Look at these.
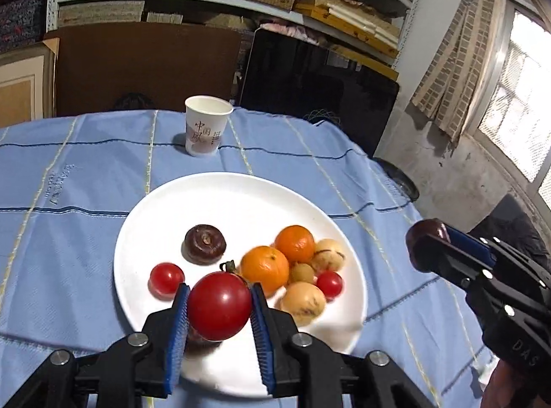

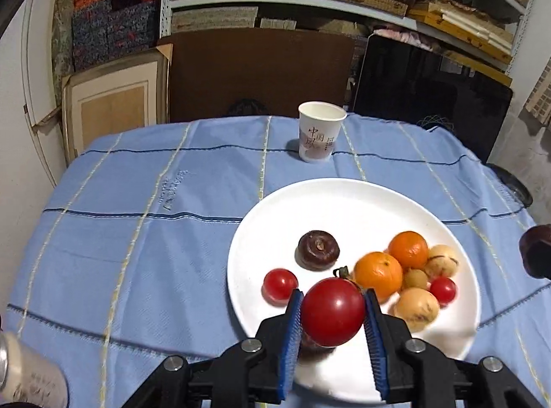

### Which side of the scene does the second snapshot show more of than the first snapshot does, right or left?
Left

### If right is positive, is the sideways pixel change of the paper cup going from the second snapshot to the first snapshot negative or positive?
Negative

